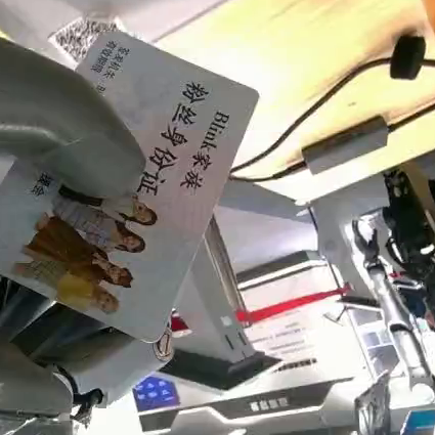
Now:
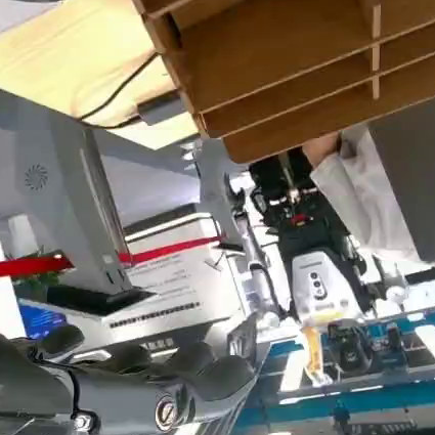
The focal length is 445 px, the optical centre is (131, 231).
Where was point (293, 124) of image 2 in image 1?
out of view
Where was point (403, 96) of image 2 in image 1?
out of view
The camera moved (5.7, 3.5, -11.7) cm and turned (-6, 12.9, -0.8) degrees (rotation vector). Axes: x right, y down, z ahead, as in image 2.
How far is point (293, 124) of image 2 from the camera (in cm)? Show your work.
In image 1: out of view, so can't triangulate
Estimated depth ≈ 29.4 cm
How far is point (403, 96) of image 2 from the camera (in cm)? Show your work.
In image 1: out of view, so can't triangulate
Estimated depth ≈ 27.1 cm
